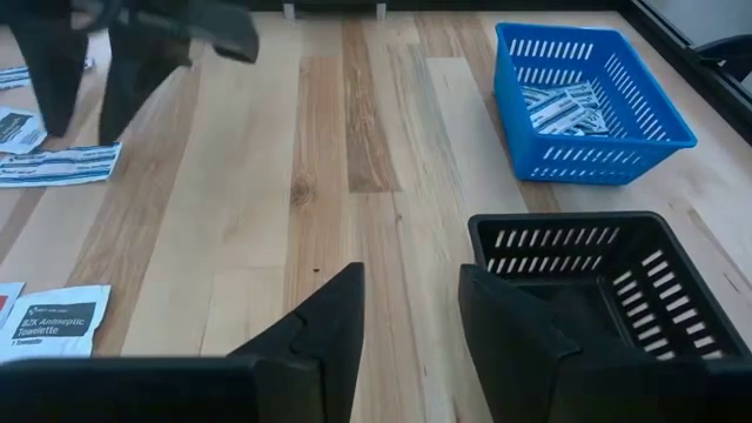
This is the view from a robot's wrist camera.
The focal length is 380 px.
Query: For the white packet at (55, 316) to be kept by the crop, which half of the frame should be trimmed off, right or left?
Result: Right.
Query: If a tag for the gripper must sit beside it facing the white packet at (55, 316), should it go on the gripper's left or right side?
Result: Left.
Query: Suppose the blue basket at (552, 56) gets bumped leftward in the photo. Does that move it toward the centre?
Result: Yes.
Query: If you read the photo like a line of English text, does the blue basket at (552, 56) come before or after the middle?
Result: After.
